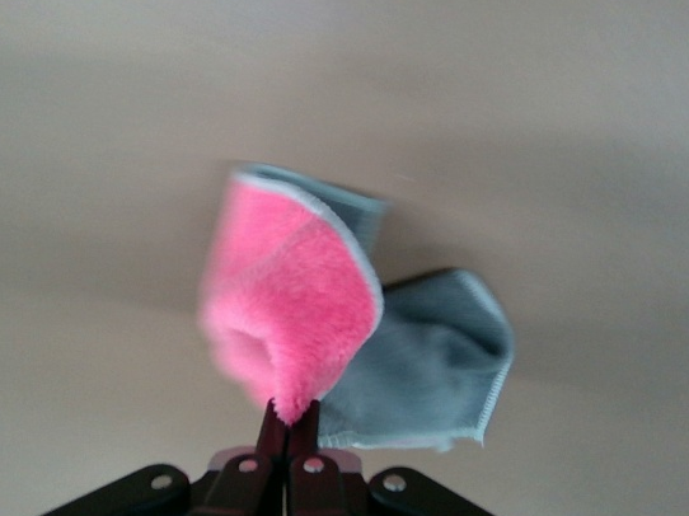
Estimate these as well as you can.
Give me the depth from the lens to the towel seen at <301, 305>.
roughly 17.2 cm

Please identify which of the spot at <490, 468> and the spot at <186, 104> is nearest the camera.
the spot at <186, 104>

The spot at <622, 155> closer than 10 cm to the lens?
no

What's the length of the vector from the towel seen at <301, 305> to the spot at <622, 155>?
roughly 17.1 cm

